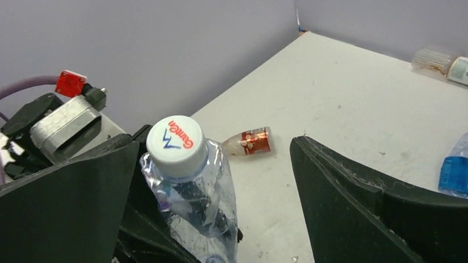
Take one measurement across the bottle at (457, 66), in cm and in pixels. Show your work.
Physical span ≈ 5.4 cm
Opposite edges: (453, 81), (460, 56)
Apparent span = √((460 − 453)² + (81 − 56)²) = 26 px
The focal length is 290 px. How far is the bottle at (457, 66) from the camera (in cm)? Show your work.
Depth = focal length × physical span ÷ apparent span = 290 × 5.4 ÷ 26 = 60.2 cm
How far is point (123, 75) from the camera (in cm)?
71.2
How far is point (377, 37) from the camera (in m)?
0.763
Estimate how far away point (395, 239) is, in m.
0.064
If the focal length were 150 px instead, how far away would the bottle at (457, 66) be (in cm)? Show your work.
Depth = focal length × physical span ÷ apparent span = 150 × 5.4 ÷ 26 = 31.2 cm
